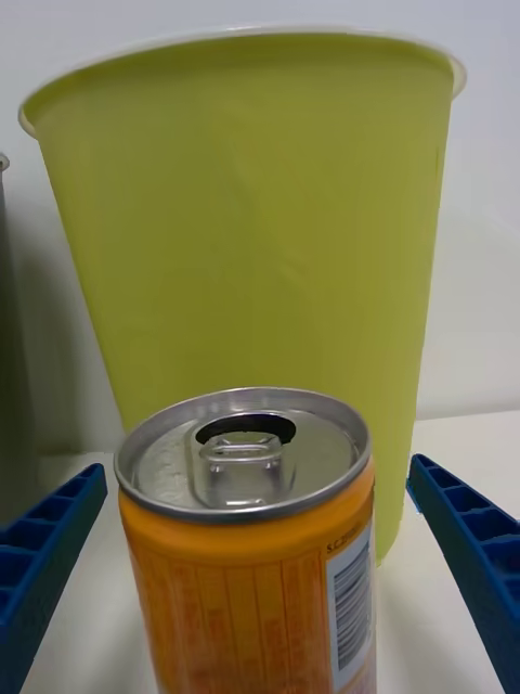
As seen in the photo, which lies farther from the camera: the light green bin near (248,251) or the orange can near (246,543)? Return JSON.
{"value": "light green bin"}
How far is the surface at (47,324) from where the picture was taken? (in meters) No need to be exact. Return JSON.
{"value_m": 0.35}
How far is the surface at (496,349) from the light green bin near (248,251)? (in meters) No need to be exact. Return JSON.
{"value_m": 0.31}
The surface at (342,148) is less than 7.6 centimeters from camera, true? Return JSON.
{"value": false}
